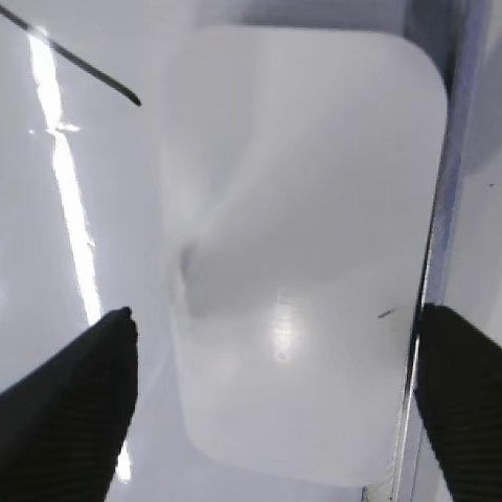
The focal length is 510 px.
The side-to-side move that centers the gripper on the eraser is 0.5 centimeters right.
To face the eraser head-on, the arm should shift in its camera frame up.
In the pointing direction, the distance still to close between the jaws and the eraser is 0.7 centimeters.
